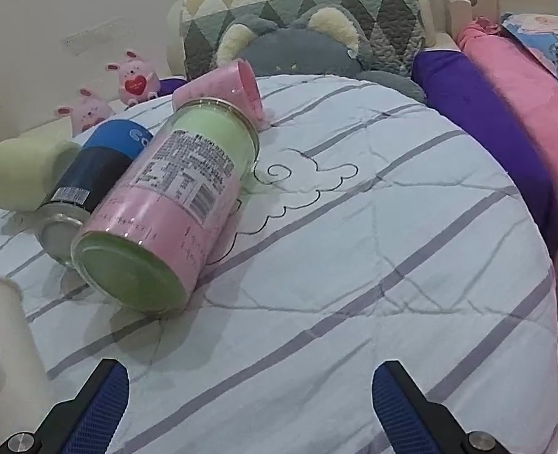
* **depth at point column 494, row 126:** 53.2 centimeters
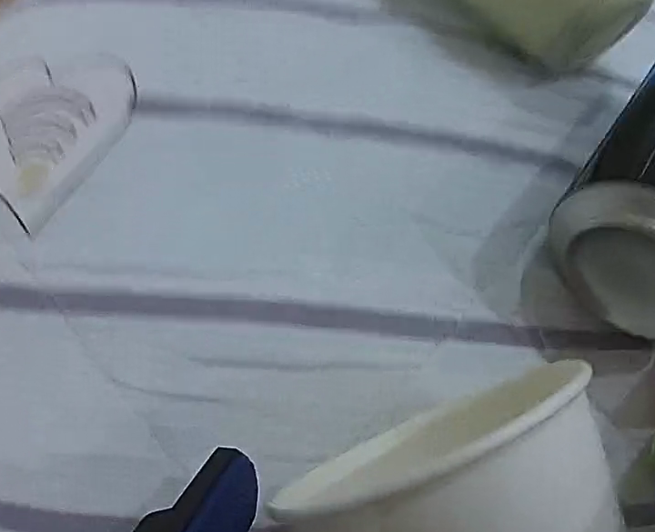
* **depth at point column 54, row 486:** 12.5 centimeters
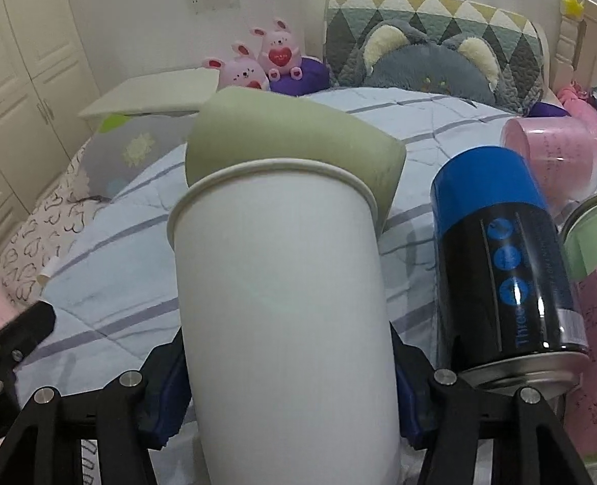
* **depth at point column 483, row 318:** 9.1 centimeters
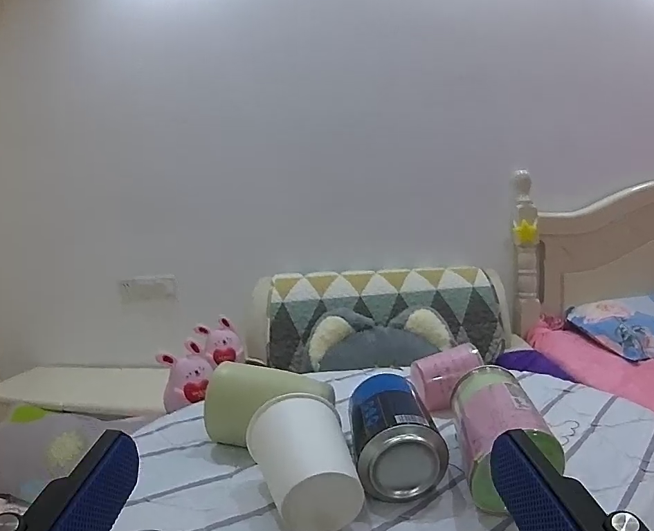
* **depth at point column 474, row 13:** 124.9 centimeters
